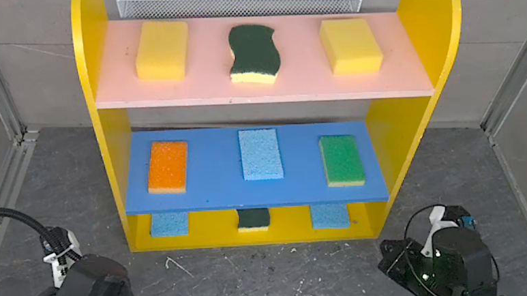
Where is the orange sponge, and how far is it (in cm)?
(168, 161), 95.6 cm
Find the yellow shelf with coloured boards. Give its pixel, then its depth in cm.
(274, 129), 100.6 cm
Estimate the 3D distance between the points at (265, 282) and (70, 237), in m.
0.431
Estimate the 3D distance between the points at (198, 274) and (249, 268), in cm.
10.3
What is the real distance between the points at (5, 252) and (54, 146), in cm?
29.2
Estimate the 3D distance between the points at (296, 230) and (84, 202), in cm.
46.4
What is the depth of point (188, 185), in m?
0.936
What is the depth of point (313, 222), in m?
1.021
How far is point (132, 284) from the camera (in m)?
0.963
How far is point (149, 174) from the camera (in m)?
0.933
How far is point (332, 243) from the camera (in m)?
1.032
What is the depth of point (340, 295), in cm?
95.1
